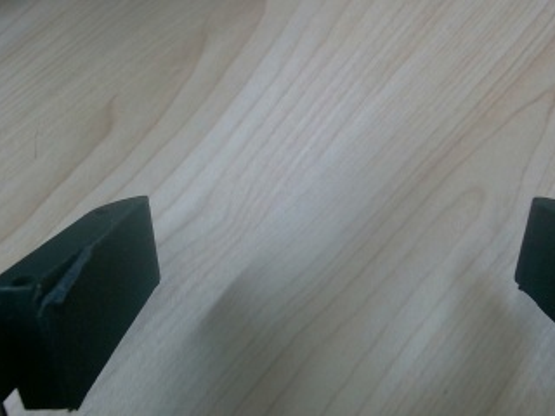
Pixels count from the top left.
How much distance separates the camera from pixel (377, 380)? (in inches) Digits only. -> 4.8
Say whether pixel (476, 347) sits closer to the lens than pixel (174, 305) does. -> Yes
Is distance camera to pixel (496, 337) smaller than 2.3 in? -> No
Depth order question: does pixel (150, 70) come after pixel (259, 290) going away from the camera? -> Yes
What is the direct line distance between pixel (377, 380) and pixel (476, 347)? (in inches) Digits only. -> 1.4
